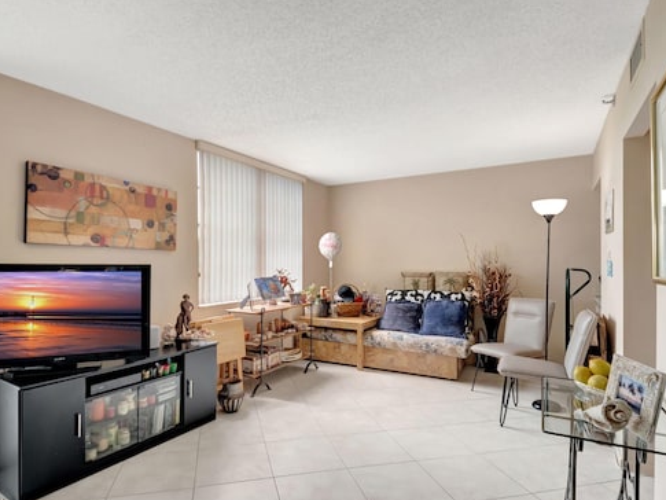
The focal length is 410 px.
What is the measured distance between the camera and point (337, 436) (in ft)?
9.50

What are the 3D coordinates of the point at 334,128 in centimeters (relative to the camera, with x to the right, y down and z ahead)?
(0, -105, 358)

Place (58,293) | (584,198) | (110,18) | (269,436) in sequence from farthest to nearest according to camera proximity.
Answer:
(584,198)
(269,436)
(58,293)
(110,18)

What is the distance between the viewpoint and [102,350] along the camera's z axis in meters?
2.46

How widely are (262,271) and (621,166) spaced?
3491 mm

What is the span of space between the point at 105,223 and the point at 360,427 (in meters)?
2.46

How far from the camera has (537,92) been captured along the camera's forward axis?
2.93 meters

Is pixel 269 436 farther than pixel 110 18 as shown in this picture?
Yes

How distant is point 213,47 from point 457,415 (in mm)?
3205

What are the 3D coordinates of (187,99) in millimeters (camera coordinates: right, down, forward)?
(-1044, -1068, 2849)

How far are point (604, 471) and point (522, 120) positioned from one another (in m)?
2.58

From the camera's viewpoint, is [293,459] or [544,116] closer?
[293,459]

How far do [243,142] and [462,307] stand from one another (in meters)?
2.96

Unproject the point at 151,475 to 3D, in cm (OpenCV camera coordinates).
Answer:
(-107, 133, 226)

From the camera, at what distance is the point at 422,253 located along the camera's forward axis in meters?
5.60

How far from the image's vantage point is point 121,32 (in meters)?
1.98

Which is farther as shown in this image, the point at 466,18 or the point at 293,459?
the point at 293,459

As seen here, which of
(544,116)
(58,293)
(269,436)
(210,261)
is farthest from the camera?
(210,261)

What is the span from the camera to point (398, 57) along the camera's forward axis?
2.34 meters

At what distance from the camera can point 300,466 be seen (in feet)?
8.02

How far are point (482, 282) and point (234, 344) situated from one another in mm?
3070

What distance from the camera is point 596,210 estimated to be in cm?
475

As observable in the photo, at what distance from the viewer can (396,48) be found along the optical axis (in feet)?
7.37
